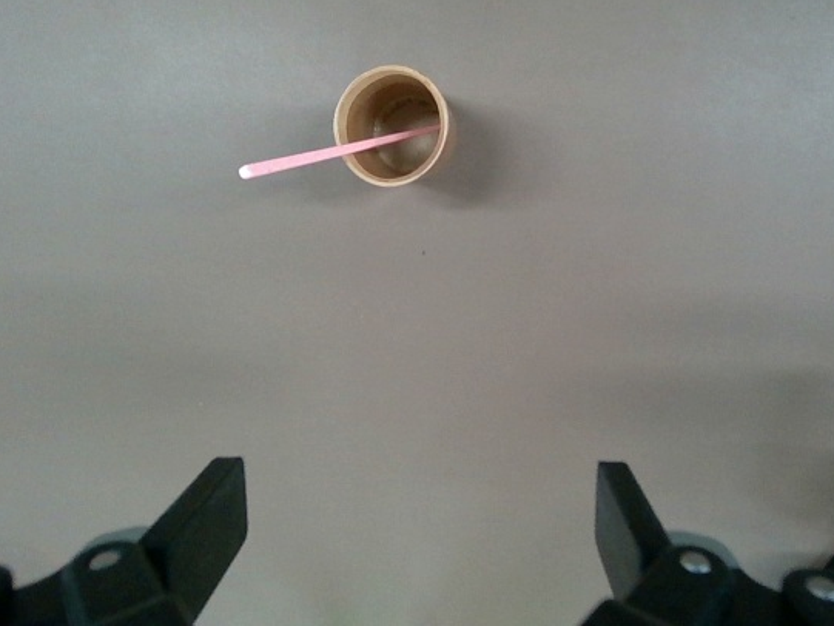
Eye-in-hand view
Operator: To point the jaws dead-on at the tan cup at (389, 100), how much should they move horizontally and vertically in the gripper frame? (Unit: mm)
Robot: The sideways and vertical offset from the gripper's axis to the tan cup at (389, 100) is 49 mm left and 149 mm up.
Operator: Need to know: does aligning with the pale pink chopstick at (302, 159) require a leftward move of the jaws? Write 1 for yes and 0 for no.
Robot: 1
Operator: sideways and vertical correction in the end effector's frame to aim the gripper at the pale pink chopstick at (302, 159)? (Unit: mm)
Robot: The gripper should go 91 mm left and 97 mm up.
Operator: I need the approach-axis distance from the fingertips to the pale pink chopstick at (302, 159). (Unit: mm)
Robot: Close to 230 mm.
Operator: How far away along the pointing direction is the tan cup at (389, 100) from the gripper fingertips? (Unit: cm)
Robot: Around 34.1 cm forward.
